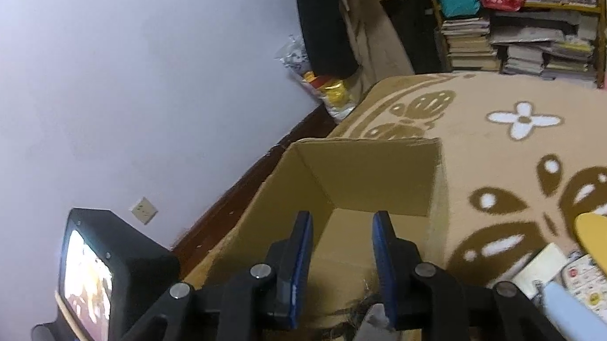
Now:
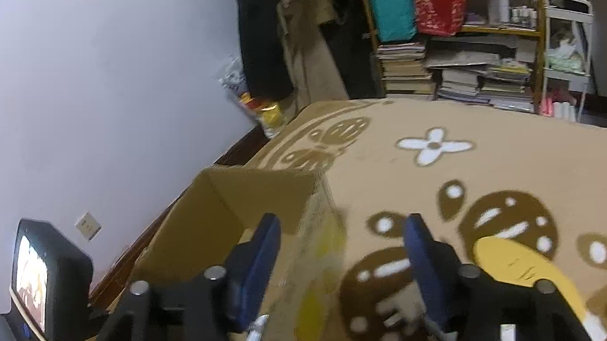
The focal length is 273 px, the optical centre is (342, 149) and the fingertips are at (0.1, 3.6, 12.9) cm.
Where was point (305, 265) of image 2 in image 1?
[433, 244]
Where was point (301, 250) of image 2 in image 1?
[433, 226]
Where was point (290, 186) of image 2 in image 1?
[401, 158]
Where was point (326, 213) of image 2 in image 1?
[444, 186]
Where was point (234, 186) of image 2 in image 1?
[329, 160]
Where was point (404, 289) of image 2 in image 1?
[514, 267]
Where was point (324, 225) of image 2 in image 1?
[441, 199]
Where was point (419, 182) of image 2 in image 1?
[517, 157]
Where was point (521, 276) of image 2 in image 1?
out of view
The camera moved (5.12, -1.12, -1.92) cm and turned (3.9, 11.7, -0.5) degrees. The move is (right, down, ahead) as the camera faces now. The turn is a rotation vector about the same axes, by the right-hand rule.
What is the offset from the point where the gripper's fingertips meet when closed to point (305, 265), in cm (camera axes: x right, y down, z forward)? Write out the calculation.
Same point in image 1: (433, 244)
Lens distortion: too large to triangulate
Estimated depth: about 18.4 cm
Right of the camera: about -2.7 cm
Down from the camera: about 8.5 cm
From the fingertips = (right, down, depth) - fingertips = (-2.7, 8.5, 18.4) - (0.1, 3.6, 12.9) = (-2.8, 4.9, 5.5) cm
Between the fingers? no
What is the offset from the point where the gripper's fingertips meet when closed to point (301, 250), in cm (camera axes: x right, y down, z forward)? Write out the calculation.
Same point in image 1: (433, 226)
Lens distortion: too large to triangulate
Estimated depth: about 17.7 cm
Right of the camera: about -2.9 cm
Down from the camera: about 7.0 cm
From the fingertips = (right, down, depth) - fingertips = (-2.9, 7.0, 17.7) - (0.1, 3.6, 12.9) = (-3.0, 3.4, 4.8) cm
Between the fingers? no
